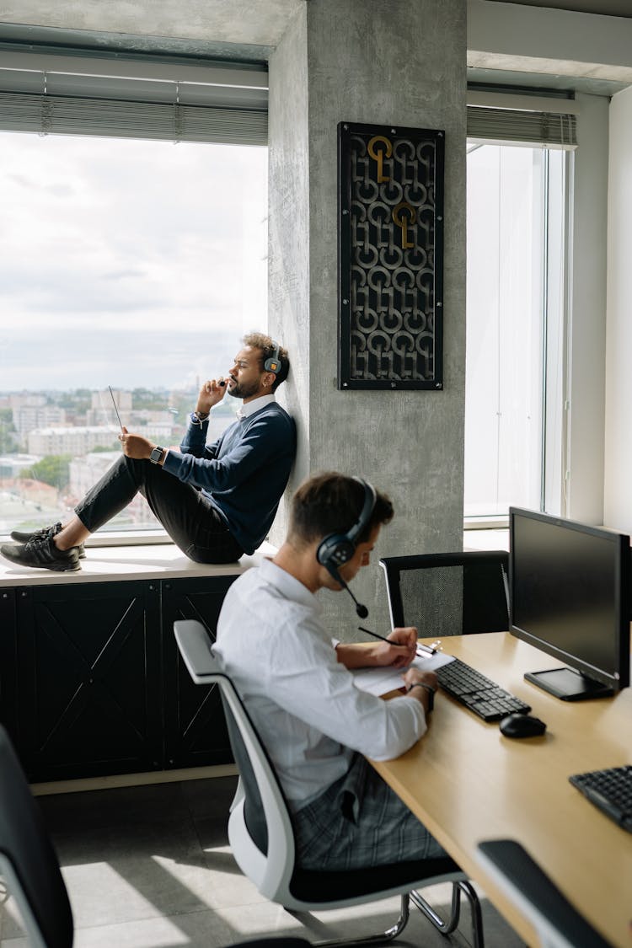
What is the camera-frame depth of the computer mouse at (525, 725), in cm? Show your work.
Edge pixels: (499, 727), (546, 727)
Actual size across the line of sight ≈ 9.2 cm
Apparent size = 546 - 499 = 47 px
Focal length ≈ 890 px
Depth = focal length * actual size / apparent size = 890 * 9.2 / 47 = 174.2 cm
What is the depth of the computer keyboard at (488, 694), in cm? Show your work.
Edge pixels: (449, 662), (525, 714)
Actual size across the line of sight ≈ 20.2 cm
Apparent size = sqrt((525 - 449)^2 + (714 - 662)^2) = 92 px
Depth = focal length * actual size / apparent size = 890 * 20.2 / 92 = 195.4 cm
